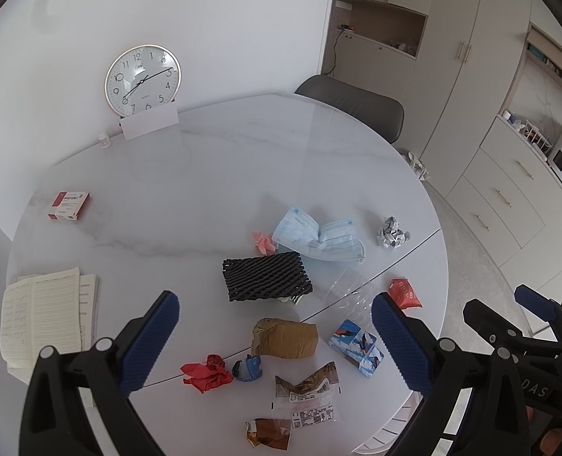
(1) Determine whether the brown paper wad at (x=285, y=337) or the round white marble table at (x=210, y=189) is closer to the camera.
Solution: The brown paper wad.
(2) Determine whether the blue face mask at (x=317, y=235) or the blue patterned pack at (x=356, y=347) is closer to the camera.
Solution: The blue patterned pack.
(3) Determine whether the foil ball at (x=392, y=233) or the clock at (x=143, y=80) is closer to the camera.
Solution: The foil ball.
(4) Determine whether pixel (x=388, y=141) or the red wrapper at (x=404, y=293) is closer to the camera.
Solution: The red wrapper at (x=404, y=293).
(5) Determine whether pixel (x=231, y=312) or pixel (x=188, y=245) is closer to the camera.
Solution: Pixel (x=231, y=312).
